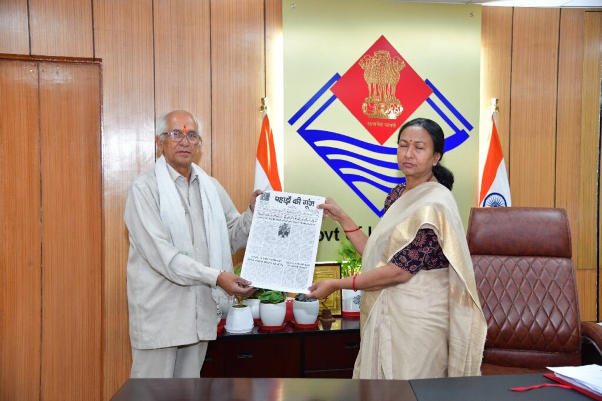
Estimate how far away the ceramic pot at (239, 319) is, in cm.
277.3
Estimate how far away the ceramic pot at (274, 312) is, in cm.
283.2
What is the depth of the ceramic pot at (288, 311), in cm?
301.4
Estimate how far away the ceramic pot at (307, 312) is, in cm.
287.1
